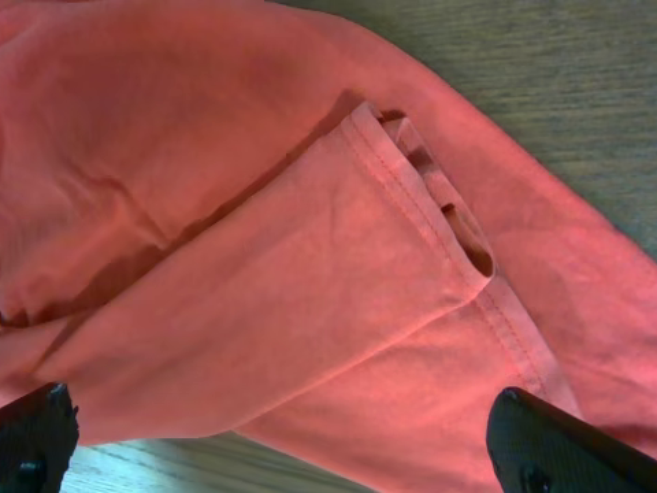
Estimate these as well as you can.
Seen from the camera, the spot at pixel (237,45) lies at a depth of 20.3 cm.
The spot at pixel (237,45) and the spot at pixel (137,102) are 6.0 cm apart.
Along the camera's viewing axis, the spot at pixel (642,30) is 18.6 cm out.
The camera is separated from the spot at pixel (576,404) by 20.2 cm.
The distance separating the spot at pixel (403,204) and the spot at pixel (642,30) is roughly 11.3 cm.
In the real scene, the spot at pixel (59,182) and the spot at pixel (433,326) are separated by 21.6 cm, point to point.
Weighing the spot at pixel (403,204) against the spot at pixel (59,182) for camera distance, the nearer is the spot at pixel (403,204).
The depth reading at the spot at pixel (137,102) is 21.7 cm.
